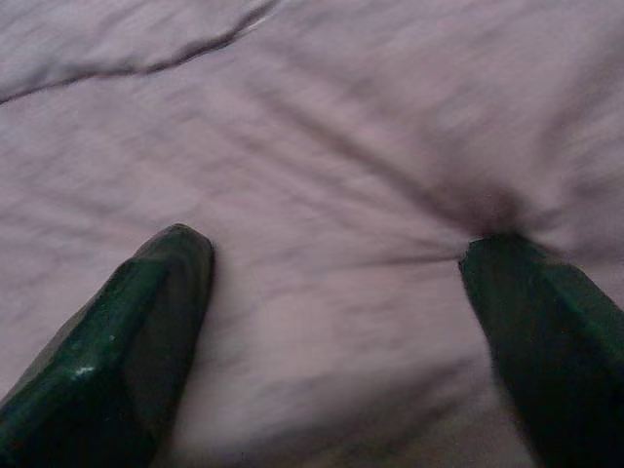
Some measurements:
Input: What is the distance between the camera and point (480, 95) (centimetres)? Digits only.
Output: 7.6
Input: What is the distance between the camera and point (9, 262) (centimetres)? Digits only.
Output: 10.1
Input: What is the distance between the camera and point (29, 81) (centimetres)? Digits only.
Output: 12.7
Input: What is the distance between the camera and point (145, 330) (centimetres)? Digits only.
Output: 6.3
Input: What is the distance between the camera and point (295, 340) (centimetres)? Digits only.
Output: 8.6
Input: What is the distance between the camera and point (201, 89) (centimetres)? Digits only.
Output: 11.2
Input: What's the length of the vector from point (29, 81) to point (480, 95) (centimetres)? Digits only.
Output: 13.4
Input: need distance point (295, 340) to point (145, 330)
[centimetres] Digits only.
Output: 3.4
